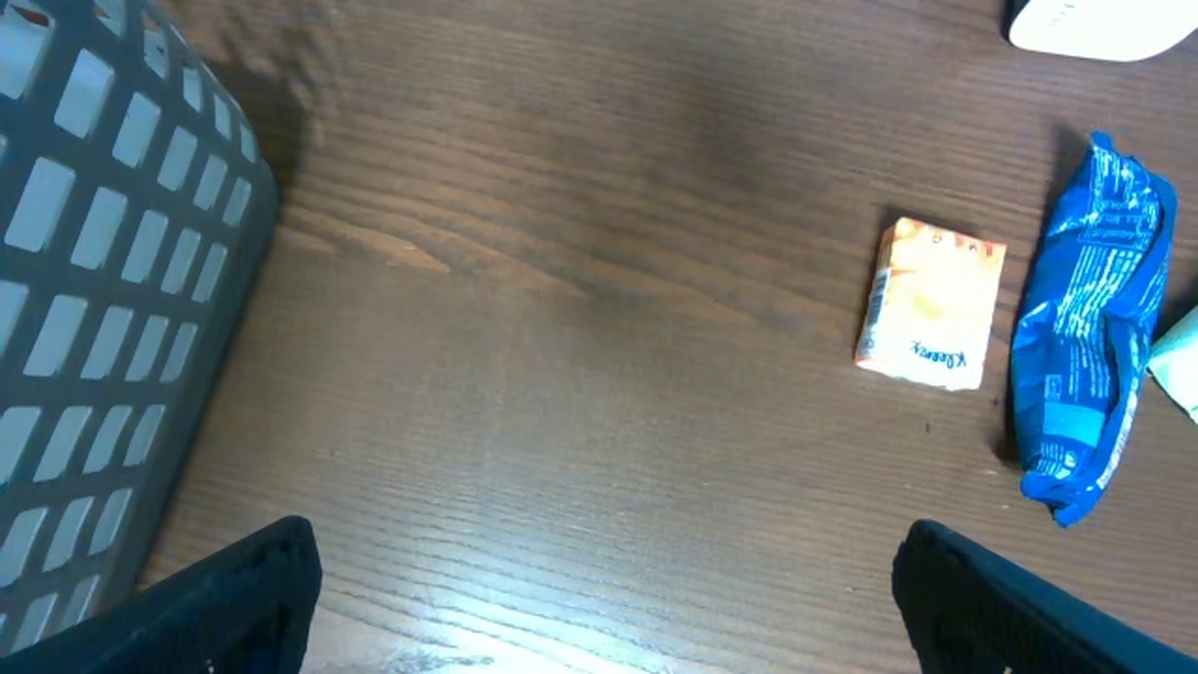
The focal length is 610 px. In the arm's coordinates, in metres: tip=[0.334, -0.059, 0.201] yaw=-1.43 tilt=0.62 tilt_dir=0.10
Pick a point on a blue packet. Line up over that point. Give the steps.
Blue packet: at (1095, 289)
Where the gripper would land: (587, 477)
Gap right in the image ≈ 0.252 m
Gap up in the image ≈ 0.095 m
Image right, in the arm's axes = (cos(yaw), sin(yaw)) = (cos(-1.43), sin(-1.43)) = (0.140, -0.990)
Image up, in the arm's axes = (-sin(yaw), cos(yaw)) = (0.990, 0.140)
Move = gap right × image right + gap up × image up = 0.252 × (0.140, -0.990) + 0.095 × (0.990, 0.140) = (0.129, -0.236) m
New position = tip + move = (0.334, -0.059) + (0.129, -0.236) = (0.463, -0.295) m
Length of the move = √(0.129² + (-0.236)²) = 0.269 m
Lined up already (within 0.02 m)? 0.269 ≥ 0.02, so no
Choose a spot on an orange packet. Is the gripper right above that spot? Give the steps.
Orange packet: at (929, 317)
Where the gripper would land: (587, 477)
Gap right in the image ≈ 0.163 m
Gap up in the image ≈ 0.079 m
Image right, in the arm's axes = (cos(yaw), sin(yaw)) = (cos(-1.43), sin(-1.43)) = (0.140, -0.990)
Image up, in the arm's axes = (-sin(yaw), cos(yaw)) = (0.990, 0.140)
Move = gap right × image right + gap up × image up = 0.163 × (0.140, -0.990) + 0.079 × (0.990, 0.140) = (0.101, -0.150) m
New position = tip + move = (0.334, -0.059) + (0.101, -0.150) = (0.435, -0.209) m
Length of the move = √(0.101² + (-0.150)²) = 0.181 m
Lined up (within 0.02 m)? 0.181 ≥ 0.02, so no
